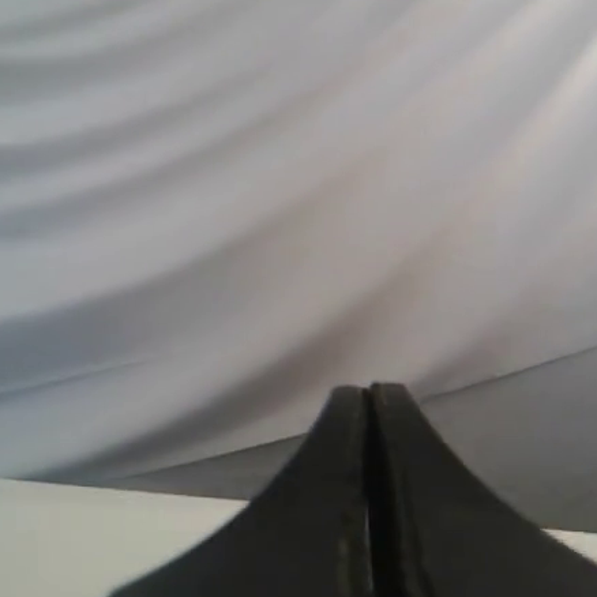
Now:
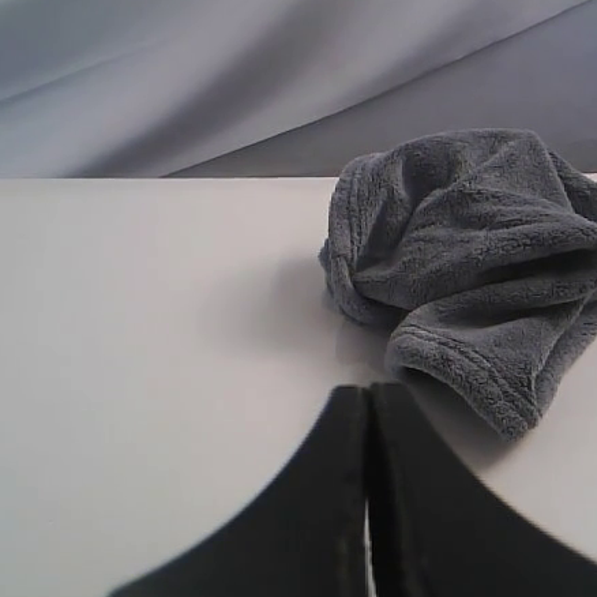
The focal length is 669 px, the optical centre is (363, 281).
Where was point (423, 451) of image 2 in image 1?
on the gripper
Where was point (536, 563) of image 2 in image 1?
on the gripper
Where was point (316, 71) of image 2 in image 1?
[329, 386]
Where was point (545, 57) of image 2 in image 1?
[537, 396]
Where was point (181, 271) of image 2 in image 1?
out of view
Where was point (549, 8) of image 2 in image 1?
[540, 356]
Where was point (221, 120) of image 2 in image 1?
[234, 420]
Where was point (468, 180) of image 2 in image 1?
hidden
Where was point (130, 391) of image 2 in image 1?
out of view
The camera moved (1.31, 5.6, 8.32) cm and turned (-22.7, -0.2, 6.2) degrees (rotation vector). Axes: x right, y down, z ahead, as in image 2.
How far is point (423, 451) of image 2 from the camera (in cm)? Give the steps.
In image 1: it moves with the camera, so can't triangulate
Estimated depth ≈ 9.0 cm
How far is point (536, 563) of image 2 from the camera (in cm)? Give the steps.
In image 1: it moves with the camera, so can't triangulate
Estimated depth ≈ 6.3 cm
